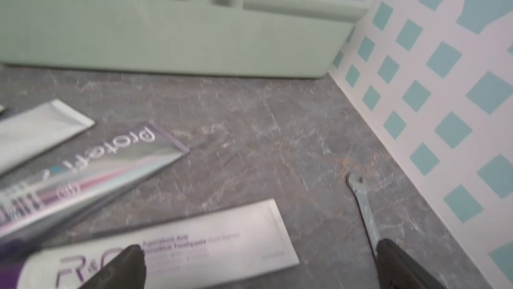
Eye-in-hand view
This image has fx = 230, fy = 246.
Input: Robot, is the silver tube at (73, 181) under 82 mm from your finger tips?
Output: No.
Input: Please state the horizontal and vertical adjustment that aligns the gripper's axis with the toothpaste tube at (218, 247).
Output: Left by 27 mm, down by 41 mm.
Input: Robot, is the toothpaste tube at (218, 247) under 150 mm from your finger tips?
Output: Yes.
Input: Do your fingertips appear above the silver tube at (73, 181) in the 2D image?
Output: No.
